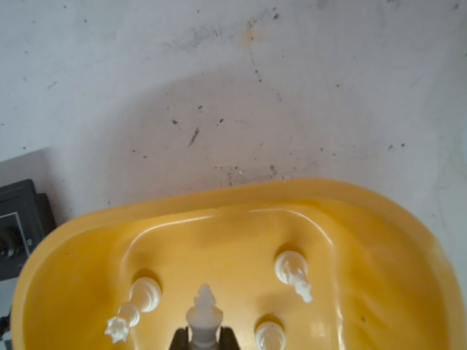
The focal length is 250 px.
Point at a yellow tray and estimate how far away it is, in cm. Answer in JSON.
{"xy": [377, 348], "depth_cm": 12.1}
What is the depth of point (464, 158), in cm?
13.0
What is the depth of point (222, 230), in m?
0.145
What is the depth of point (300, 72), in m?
0.135
